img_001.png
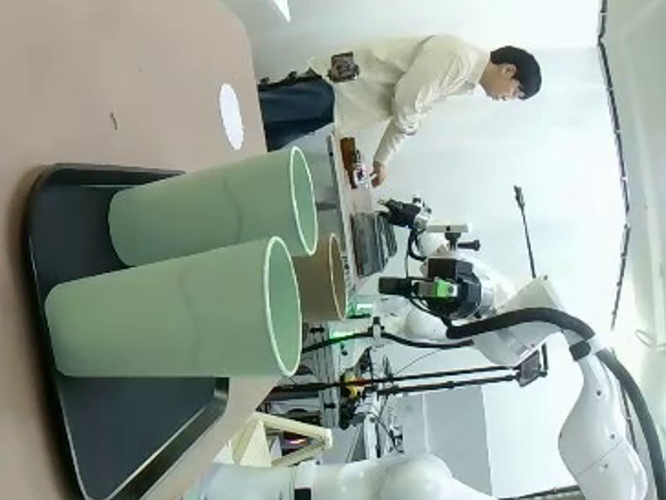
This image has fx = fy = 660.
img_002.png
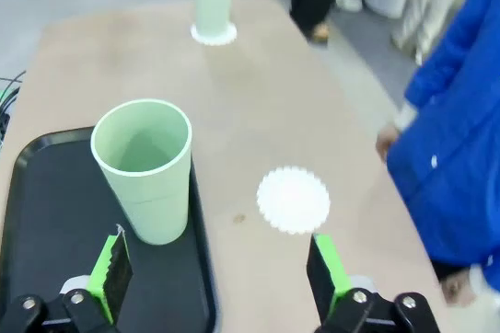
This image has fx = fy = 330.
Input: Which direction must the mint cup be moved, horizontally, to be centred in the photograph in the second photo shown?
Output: right
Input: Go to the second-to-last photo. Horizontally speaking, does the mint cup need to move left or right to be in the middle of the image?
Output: right
